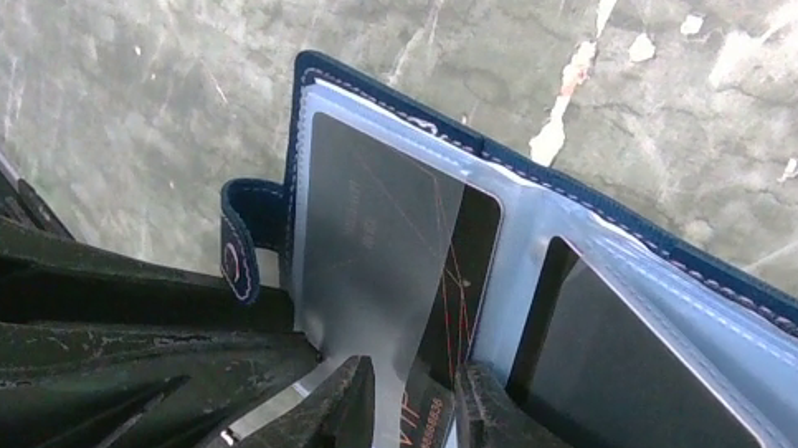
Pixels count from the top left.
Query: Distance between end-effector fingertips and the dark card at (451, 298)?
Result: 1.8 cm.
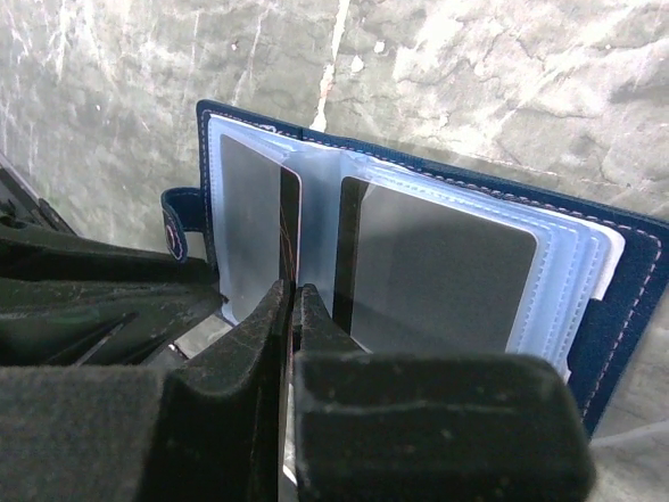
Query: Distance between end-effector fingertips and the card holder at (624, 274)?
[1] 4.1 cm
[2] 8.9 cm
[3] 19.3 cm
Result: [2] 8.9 cm
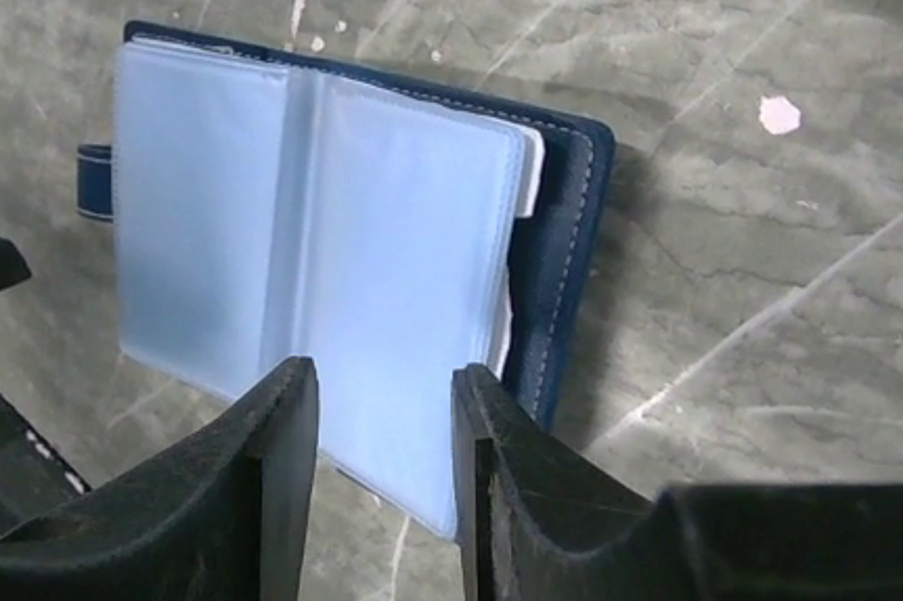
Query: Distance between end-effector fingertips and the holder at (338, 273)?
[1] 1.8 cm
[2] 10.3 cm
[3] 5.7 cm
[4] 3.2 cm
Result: [3] 5.7 cm
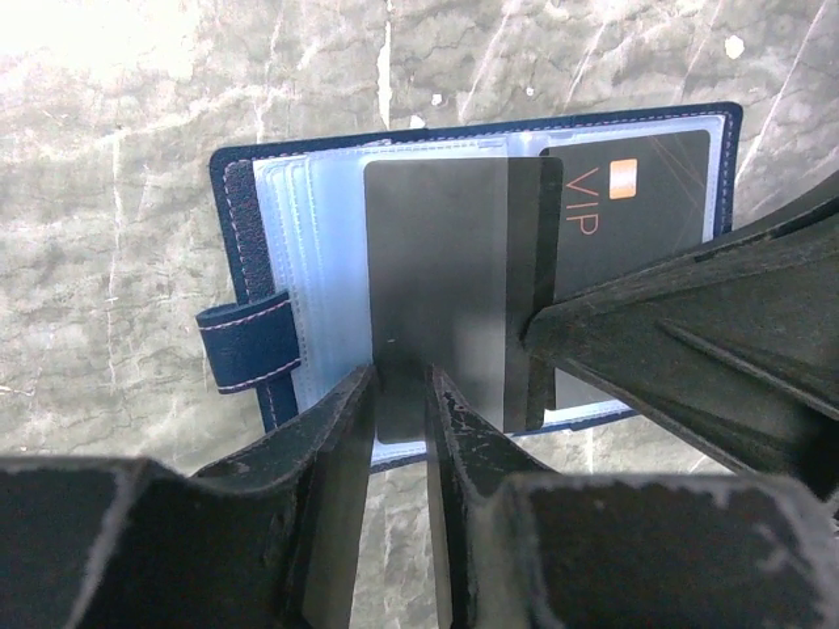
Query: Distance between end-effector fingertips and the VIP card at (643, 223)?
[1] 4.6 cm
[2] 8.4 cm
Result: [2] 8.4 cm
